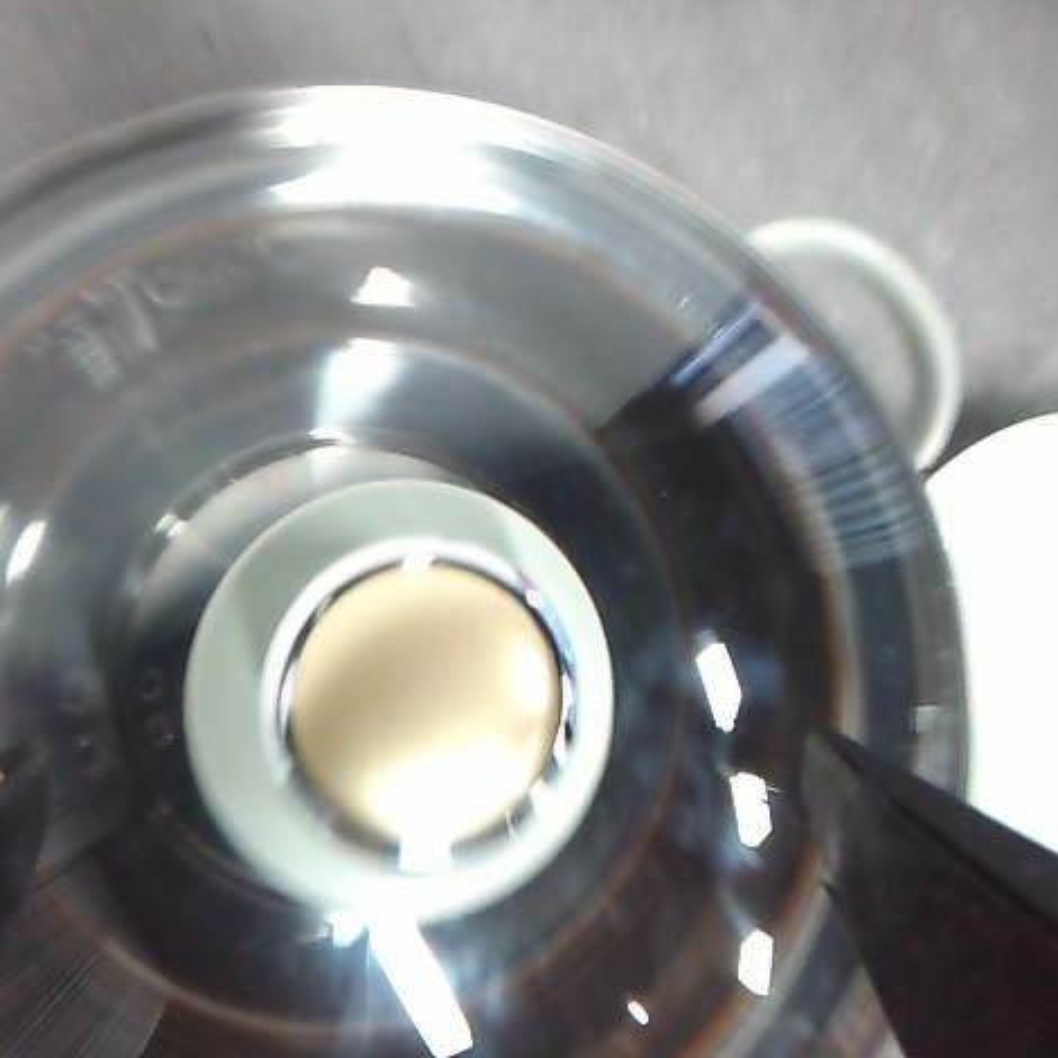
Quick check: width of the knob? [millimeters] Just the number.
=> 39
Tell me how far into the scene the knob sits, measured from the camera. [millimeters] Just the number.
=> 145
